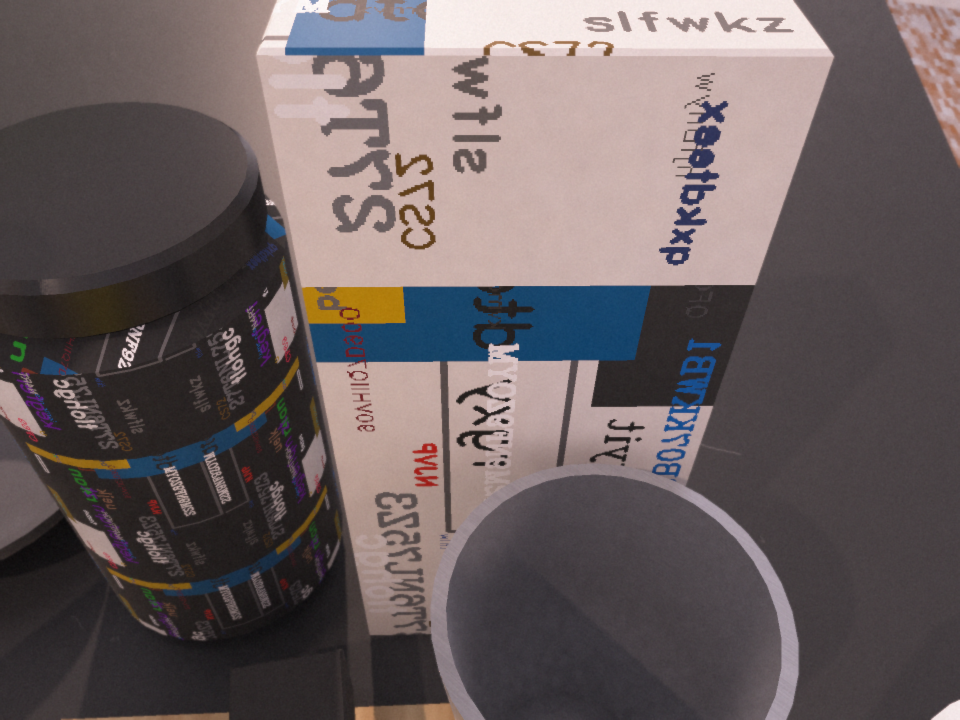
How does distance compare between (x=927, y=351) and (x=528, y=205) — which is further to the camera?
(x=927, y=351)

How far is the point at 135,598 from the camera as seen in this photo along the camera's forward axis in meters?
0.228

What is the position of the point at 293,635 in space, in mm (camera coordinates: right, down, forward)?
(-59, 87, 249)

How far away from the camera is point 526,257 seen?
14.1cm

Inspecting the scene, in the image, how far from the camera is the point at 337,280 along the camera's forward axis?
0.472 feet

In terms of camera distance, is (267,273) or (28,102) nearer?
(267,273)

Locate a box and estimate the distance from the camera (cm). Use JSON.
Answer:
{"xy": [523, 238], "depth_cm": 13.8}

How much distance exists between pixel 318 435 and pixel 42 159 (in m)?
0.098

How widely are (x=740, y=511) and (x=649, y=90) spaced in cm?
20.1

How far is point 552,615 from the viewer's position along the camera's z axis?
0.676ft

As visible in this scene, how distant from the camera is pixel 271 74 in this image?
0.116 metres

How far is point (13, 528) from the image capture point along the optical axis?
0.269 m

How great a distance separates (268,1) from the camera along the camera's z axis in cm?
58.9

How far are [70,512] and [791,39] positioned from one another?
19.2 cm

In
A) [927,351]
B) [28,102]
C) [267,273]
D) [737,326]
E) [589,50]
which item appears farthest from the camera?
[28,102]

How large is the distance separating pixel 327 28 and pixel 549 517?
112 millimetres

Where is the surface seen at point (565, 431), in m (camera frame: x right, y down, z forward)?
(0.019, 0.016, 0.177)

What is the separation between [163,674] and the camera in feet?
0.786
